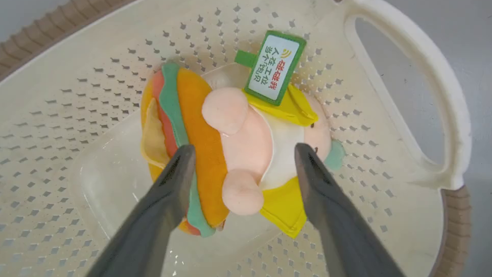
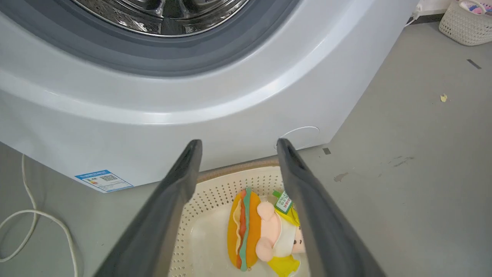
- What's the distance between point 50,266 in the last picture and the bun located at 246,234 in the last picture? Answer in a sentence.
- They're about 47.9 cm apart.
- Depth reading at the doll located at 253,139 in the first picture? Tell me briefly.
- Close to 19.2 cm.
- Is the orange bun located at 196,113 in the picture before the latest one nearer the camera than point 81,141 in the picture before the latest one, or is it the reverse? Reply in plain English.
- Closer: the orange bun located at 196,113 in the picture before the latest one
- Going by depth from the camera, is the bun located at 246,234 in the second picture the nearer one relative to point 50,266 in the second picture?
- yes
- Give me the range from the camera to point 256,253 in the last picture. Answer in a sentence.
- The depth is 33.9 cm.
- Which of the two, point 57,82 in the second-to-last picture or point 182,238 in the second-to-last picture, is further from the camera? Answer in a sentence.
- Point 182,238 in the second-to-last picture is the more distant one.
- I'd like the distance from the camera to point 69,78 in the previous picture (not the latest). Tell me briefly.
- About 16.0 cm from the camera.
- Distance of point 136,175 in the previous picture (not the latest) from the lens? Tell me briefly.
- About 26.9 cm.
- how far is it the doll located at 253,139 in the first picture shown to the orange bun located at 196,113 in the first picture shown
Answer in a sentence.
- I'd say 4.6 cm.
